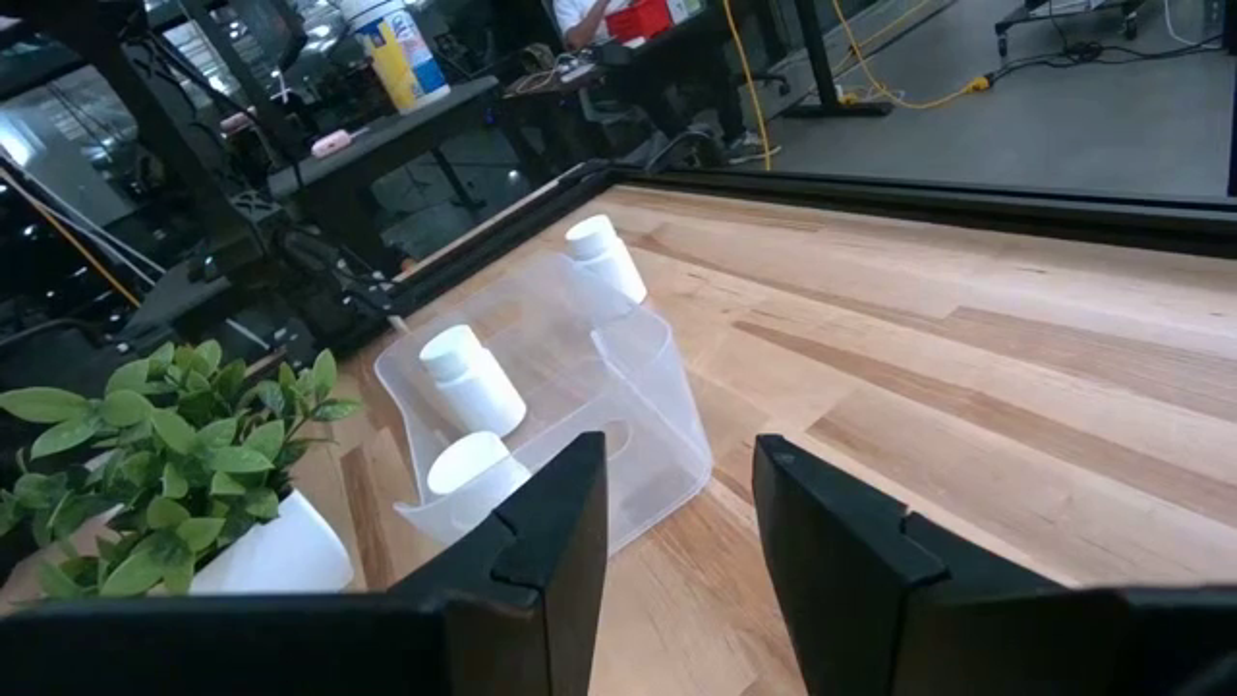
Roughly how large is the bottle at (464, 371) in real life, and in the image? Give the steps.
Actual size ≈ 7.8 cm
Endpoints: (439, 333), (505, 433)
Size in the image = √((505 - 439)² + (433 - 333)²) = 120 px
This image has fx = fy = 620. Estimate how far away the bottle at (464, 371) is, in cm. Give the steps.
Distance = focal length × actual size / size in the image = 620 × 7.8 / 120 = 40.3 cm
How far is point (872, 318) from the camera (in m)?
0.358
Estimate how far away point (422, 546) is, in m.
0.360
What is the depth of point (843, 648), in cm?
7.1
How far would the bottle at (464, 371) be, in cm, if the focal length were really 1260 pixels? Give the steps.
Distance = focal length × actual size / size in the image = 1260 × 7.8 / 120 = 81.9 cm
